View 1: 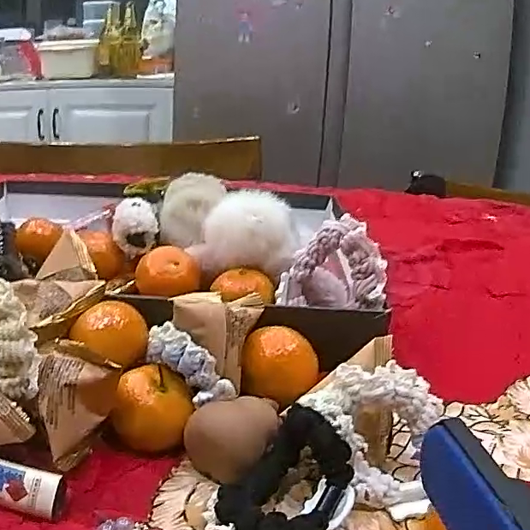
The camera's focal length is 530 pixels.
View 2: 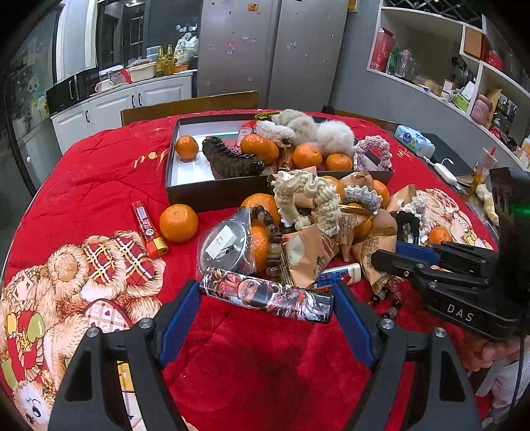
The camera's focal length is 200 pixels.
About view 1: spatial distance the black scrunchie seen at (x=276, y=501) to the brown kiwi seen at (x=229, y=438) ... 33 millimetres.
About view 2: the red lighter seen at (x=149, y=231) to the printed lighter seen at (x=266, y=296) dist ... 137 millimetres.
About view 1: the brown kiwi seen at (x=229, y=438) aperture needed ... 42 millimetres.
